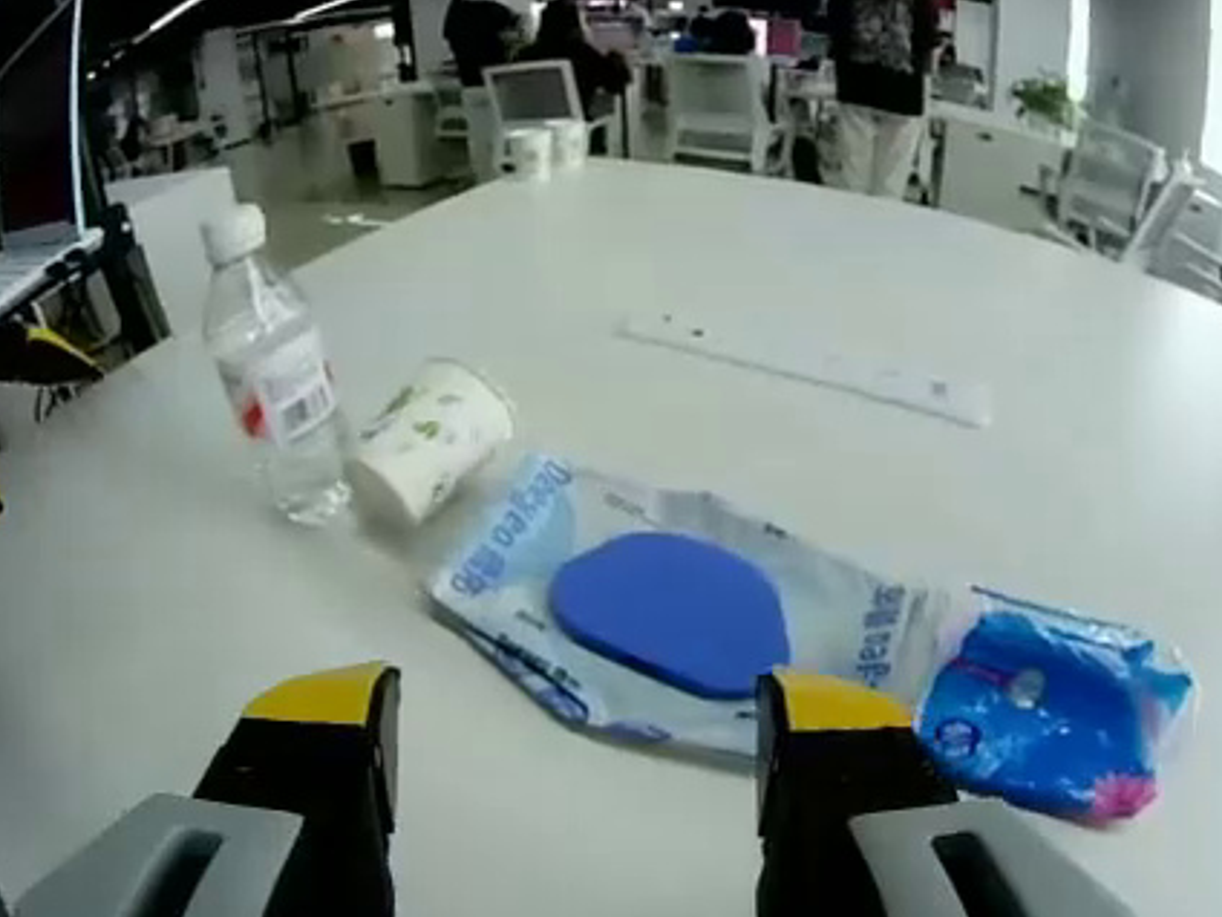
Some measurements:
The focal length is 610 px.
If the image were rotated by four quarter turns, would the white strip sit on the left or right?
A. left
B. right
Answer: B
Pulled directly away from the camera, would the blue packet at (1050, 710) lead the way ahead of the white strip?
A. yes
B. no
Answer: B
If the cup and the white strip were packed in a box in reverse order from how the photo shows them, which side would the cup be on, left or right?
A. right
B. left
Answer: A
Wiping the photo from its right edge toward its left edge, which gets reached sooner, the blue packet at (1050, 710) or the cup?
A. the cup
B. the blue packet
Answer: B
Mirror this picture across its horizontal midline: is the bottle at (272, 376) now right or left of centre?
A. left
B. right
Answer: A
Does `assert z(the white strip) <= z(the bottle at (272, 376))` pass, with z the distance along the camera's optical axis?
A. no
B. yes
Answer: A
